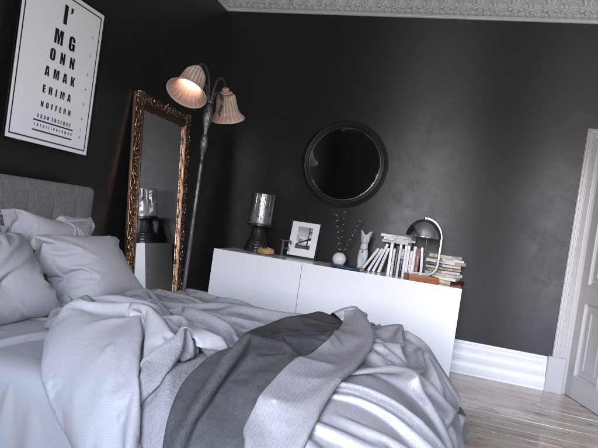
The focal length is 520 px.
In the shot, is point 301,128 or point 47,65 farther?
point 301,128

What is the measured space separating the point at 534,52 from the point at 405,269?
2457 millimetres

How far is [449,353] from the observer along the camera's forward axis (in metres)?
4.59

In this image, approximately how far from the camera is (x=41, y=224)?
3.16 m

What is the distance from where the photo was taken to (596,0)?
4.87m

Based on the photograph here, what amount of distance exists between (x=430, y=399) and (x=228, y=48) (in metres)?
4.71

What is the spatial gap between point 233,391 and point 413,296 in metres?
3.16

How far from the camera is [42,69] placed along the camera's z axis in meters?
3.36

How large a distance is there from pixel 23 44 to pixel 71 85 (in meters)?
0.48

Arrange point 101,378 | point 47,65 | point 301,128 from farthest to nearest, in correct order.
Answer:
1. point 301,128
2. point 47,65
3. point 101,378

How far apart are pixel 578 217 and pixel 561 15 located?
6.39ft

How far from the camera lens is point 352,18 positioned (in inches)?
217

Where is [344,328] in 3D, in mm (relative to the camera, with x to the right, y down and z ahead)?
(255, 525, 2877)

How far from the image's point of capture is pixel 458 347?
5.17m

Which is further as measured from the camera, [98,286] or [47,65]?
[47,65]

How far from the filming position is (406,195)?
5.34 m

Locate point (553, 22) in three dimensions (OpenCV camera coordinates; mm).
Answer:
(2460, -2047, 4997)

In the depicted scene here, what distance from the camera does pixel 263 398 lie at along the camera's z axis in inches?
67.2

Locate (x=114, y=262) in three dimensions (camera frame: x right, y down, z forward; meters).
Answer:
(-1.15, 0.17, 3.24)

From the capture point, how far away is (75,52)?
3.62 metres

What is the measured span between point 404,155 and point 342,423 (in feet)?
13.3

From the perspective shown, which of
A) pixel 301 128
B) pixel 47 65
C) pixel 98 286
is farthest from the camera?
pixel 301 128

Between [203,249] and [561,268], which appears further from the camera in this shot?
[203,249]
